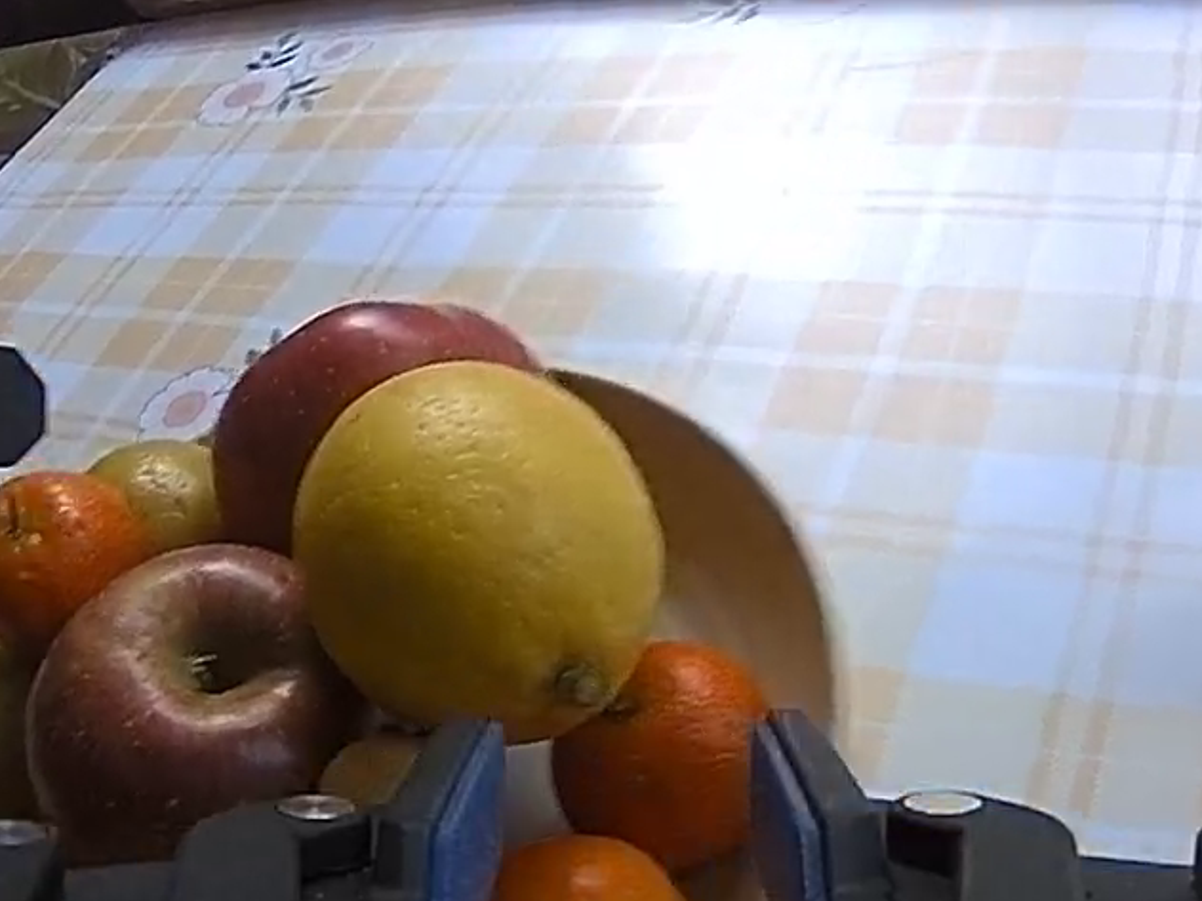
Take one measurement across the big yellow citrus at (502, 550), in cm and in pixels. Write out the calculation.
Physical size ≈ 5.7 cm
Edge pixels: (287, 515), (665, 577)
Size in the image = √((665 - 287)² + (577 - 515)²) = 383 px
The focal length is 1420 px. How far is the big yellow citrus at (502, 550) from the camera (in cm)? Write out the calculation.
Depth = focal length · physical size / size in the image = 1420 · 5.7 / 383 = 21.1 cm
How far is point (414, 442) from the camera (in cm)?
20.5
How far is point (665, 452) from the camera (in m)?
0.275
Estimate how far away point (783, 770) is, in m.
0.119
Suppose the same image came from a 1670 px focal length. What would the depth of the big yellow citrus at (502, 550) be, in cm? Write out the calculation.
Depth = focal length · physical size / size in the image = 1670 · 5.7 / 383 = 24.9 cm
